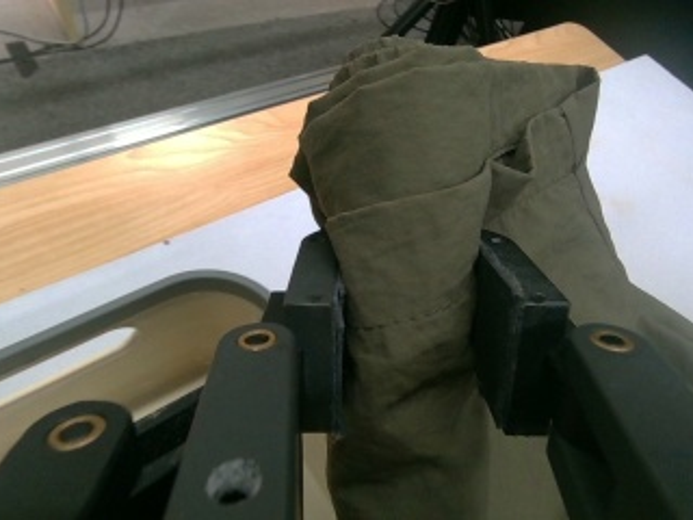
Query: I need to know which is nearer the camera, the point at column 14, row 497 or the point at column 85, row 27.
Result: point at column 14, row 497
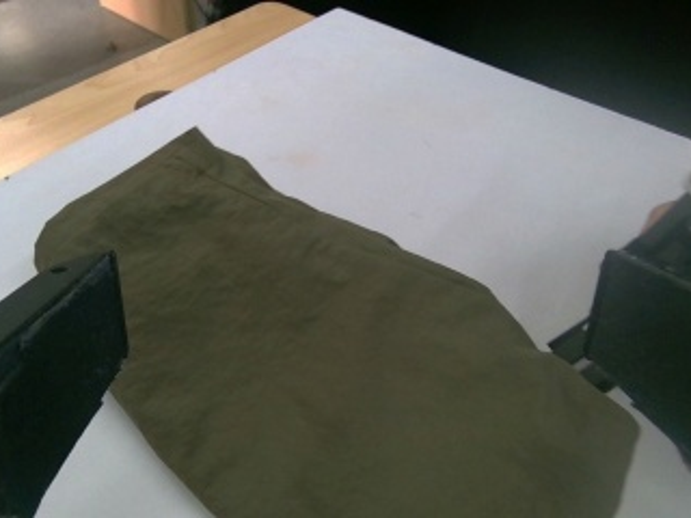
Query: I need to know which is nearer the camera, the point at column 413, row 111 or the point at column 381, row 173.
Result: point at column 381, row 173
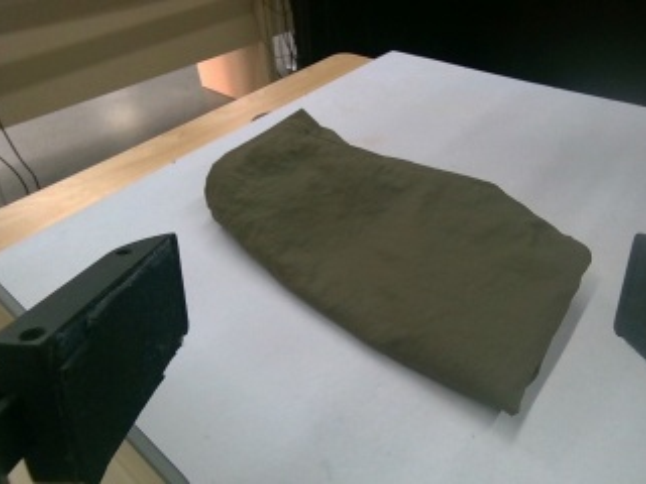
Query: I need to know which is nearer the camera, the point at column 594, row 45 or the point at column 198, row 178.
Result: point at column 198, row 178
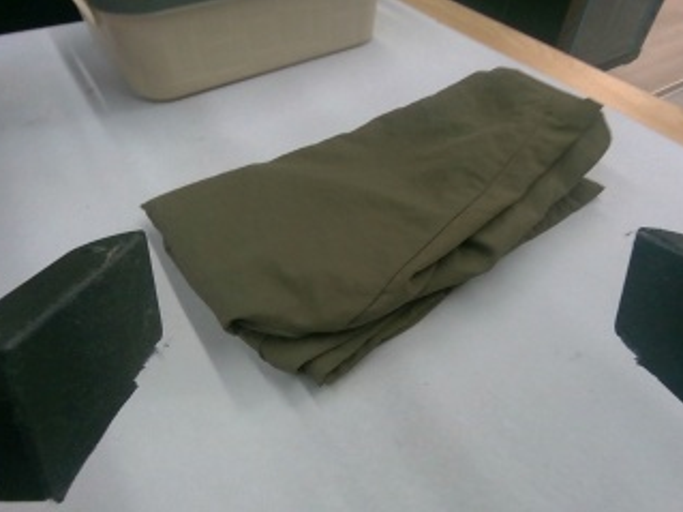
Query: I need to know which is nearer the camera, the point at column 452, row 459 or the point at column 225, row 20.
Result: point at column 452, row 459
